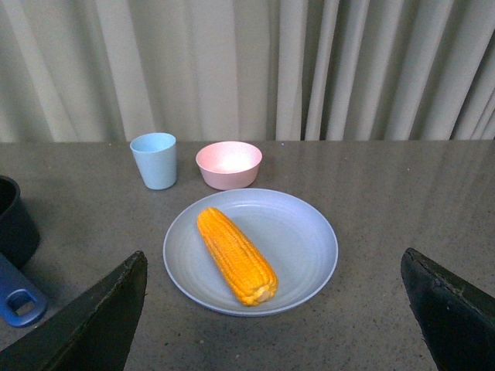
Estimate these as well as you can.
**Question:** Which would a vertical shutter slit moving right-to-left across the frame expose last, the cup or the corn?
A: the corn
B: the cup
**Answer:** B

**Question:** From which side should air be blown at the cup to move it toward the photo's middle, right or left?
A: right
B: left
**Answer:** B

